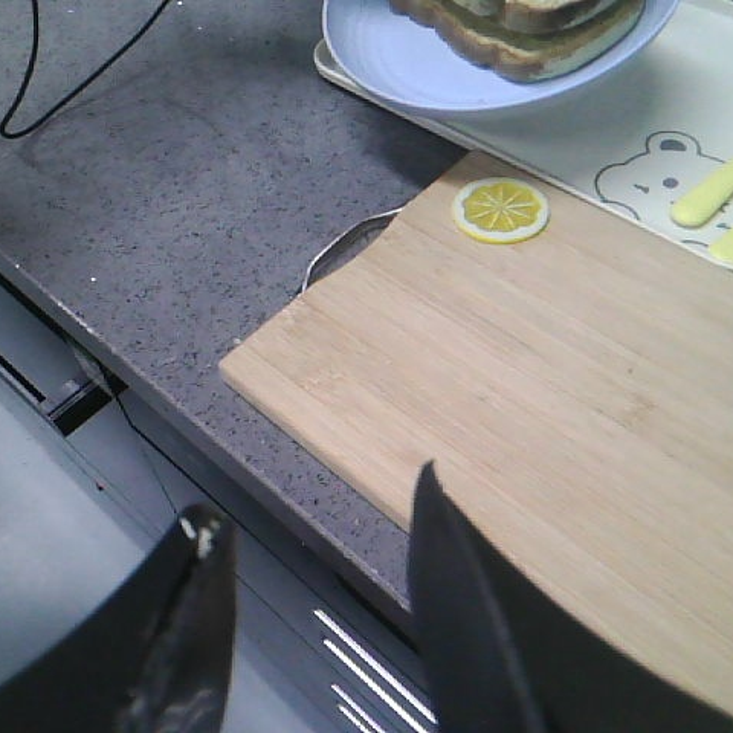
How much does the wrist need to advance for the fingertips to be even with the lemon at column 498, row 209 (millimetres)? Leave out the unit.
370
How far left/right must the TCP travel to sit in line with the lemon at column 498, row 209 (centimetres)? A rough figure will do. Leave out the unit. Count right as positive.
12
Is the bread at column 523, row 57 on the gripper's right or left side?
right
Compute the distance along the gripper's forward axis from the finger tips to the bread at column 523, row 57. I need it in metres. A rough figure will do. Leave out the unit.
0.42
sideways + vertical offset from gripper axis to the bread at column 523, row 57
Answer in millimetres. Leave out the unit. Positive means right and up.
134, 76
